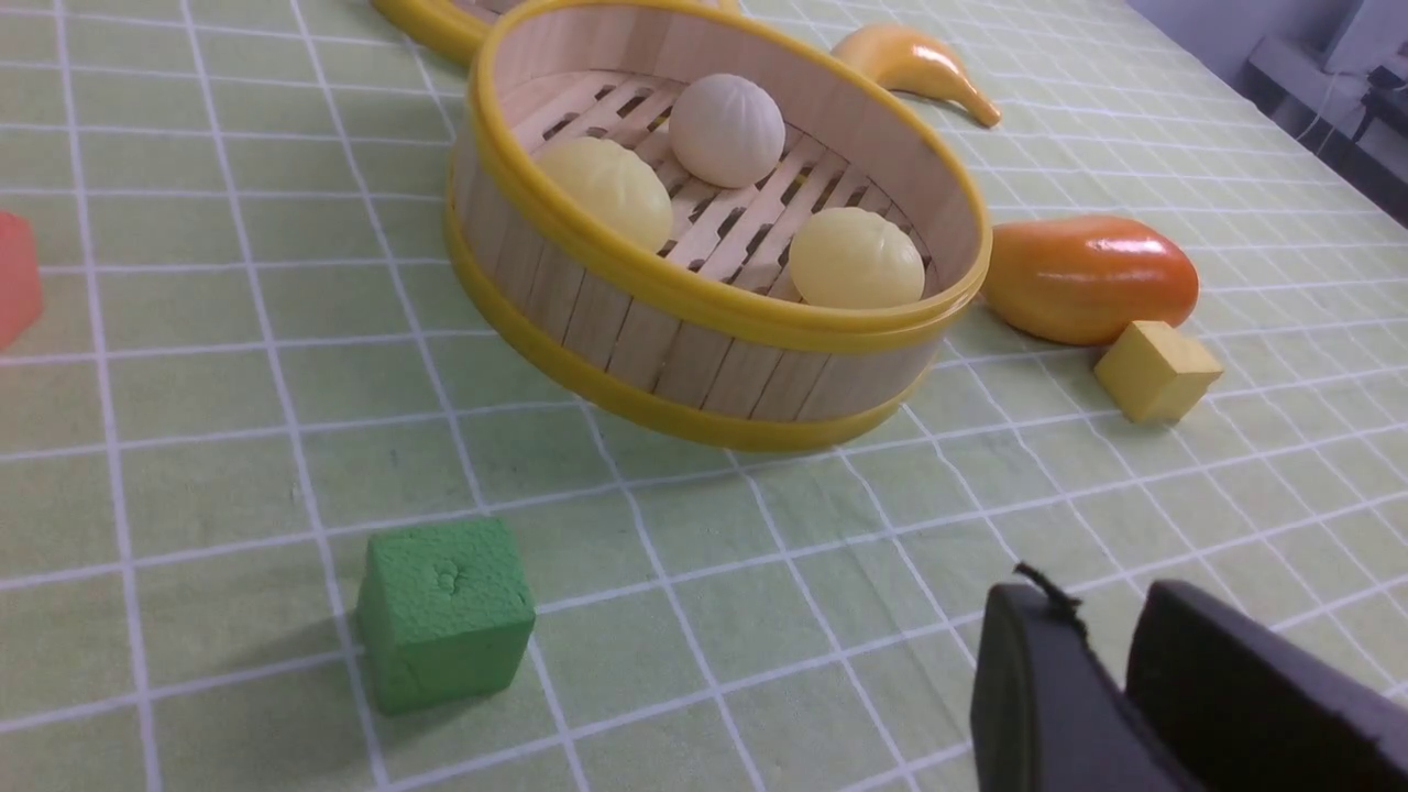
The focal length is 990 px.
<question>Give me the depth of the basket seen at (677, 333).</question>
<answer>Around 33.1 centimetres</answer>
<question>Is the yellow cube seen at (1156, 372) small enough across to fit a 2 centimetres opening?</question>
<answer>No</answer>
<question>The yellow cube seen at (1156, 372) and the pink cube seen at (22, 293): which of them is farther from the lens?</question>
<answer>The yellow cube</answer>
